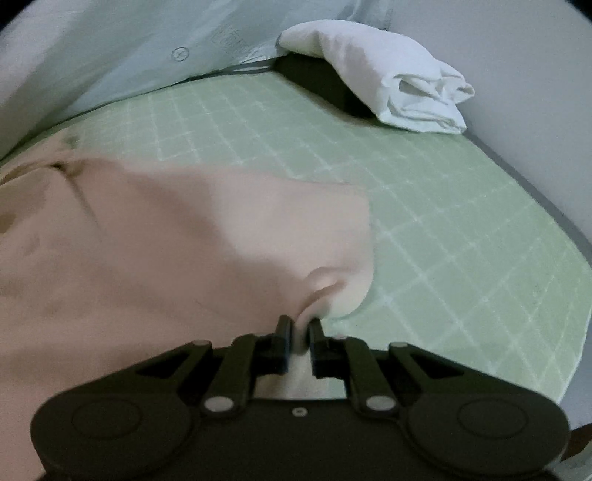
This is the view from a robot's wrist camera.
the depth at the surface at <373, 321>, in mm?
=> 174 millimetres.
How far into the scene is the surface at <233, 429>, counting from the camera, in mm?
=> 47 millimetres.
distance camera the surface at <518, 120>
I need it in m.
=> 0.335 metres.
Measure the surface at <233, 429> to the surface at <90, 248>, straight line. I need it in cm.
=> 18.1 centimetres.
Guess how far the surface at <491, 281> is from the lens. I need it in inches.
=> 8.2 inches.
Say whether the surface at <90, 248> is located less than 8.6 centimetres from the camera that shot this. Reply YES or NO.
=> NO.
